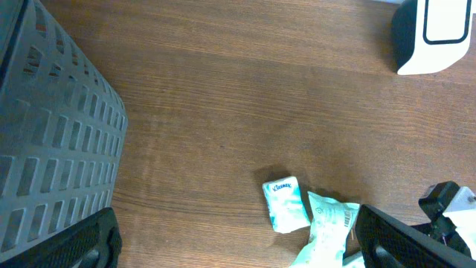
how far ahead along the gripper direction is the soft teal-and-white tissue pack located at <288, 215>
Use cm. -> 19.4 centimeters
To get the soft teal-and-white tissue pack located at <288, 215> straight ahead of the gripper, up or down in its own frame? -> Down
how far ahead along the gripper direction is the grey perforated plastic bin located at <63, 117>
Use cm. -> 12.8 centimeters
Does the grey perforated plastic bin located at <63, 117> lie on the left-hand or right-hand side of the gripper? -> Left
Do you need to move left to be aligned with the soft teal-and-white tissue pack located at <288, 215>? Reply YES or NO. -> NO
